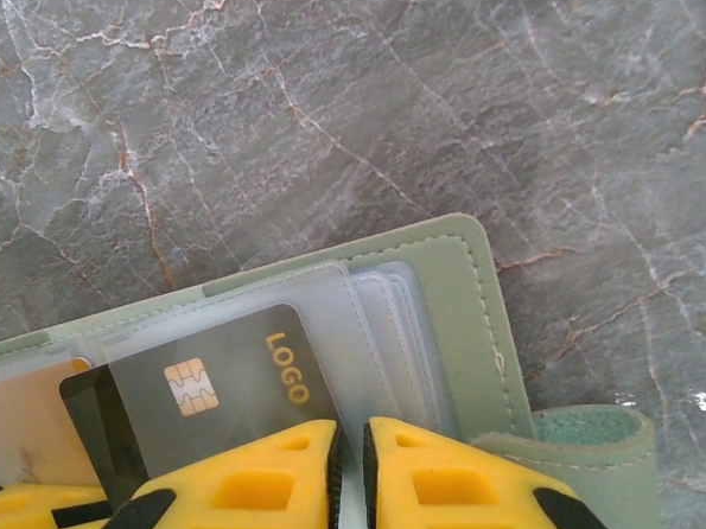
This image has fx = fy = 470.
the spot at (488, 177) distance to camera:
84 mm.
distance between the spot at (211, 67) and the spot at (472, 331):
72 mm.
estimated depth of the spot at (343, 426):
93 mm.
spatial distance the spot at (35, 115) to the spot at (343, 426):
94 mm.
the spot at (35, 115) depth from viewpoint:
101 mm.
distance from camera to the spot at (211, 67):
90 mm.
